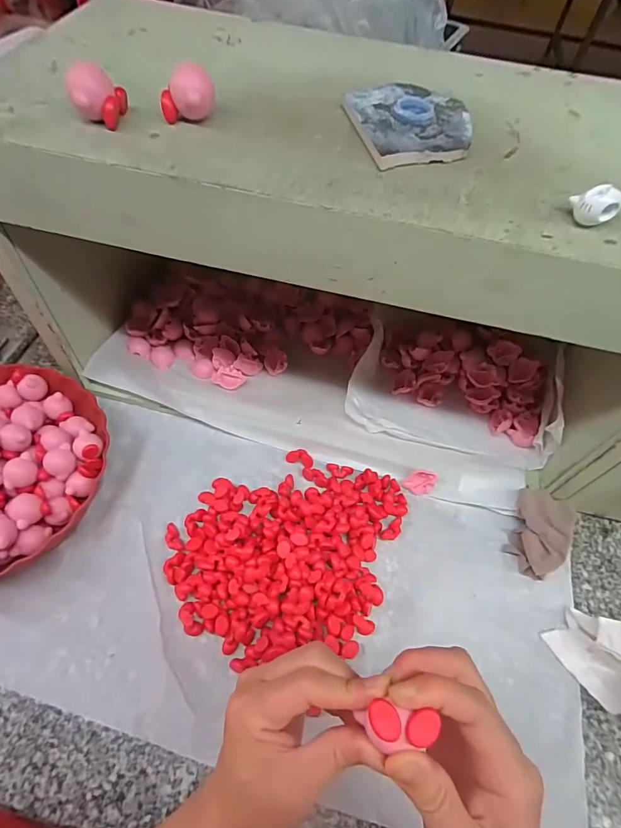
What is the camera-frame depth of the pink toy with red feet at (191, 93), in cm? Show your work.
Edges: (188, 62), (188, 122)
Actual size parallel to the image plane: about 4.0 cm
Apparent size = 122 - 62 = 60 px
Focal length: about 420 px
Distance from the camera = focal length * actual size / apparent size = 420 * 4.0 / 60 = 28.0 cm
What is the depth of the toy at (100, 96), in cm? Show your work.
Edges: (69, 68), (124, 116)
Actual size parallel to the image plane: about 4.8 cm
Apparent size = sqrt((124 - 69)^2 + (116 - 68)^2) = 73 px
Distance from the camera = focal length * actual size / apparent size = 420 * 4.8 / 73 = 27.6 cm
